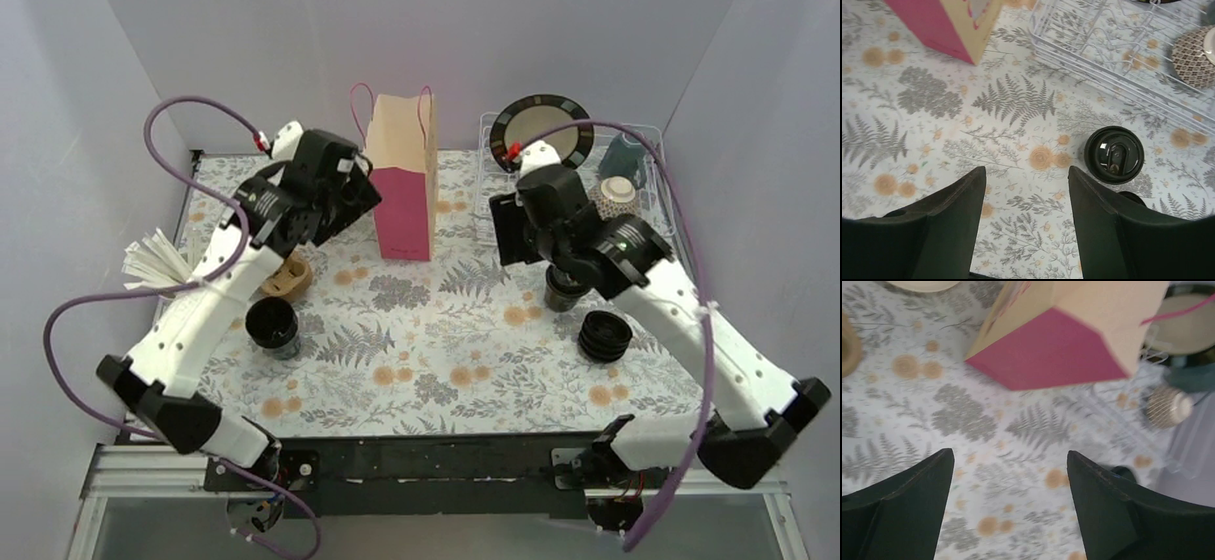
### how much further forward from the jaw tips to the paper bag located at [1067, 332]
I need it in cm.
12.5

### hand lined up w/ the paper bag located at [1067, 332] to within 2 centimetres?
no

